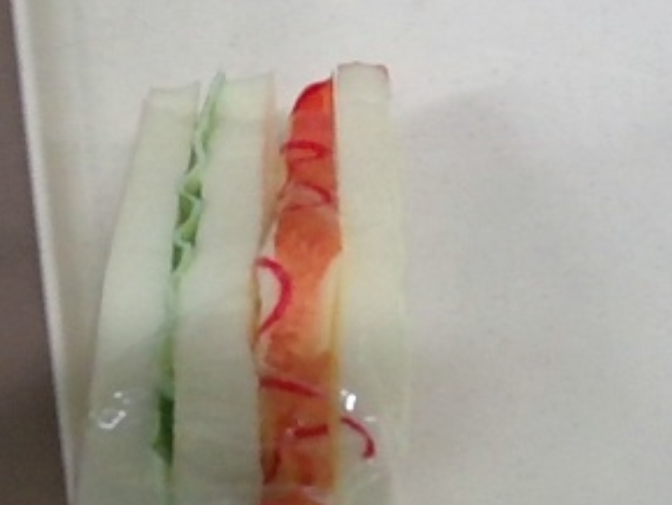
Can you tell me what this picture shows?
It shows a crustless white-bread sandwich in clear wrapping, with a green leafy layer and a red-orange filling, lying on a pale surface.
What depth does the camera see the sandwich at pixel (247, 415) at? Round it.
about 12 centimeters
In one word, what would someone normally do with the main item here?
Eat
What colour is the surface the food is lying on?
Off-white
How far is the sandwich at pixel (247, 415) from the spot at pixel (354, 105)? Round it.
about 6 centimeters
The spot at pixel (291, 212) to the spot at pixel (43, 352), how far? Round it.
about 11 centimeters
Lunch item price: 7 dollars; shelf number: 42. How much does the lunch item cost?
The lunch item costs 7 dollars.
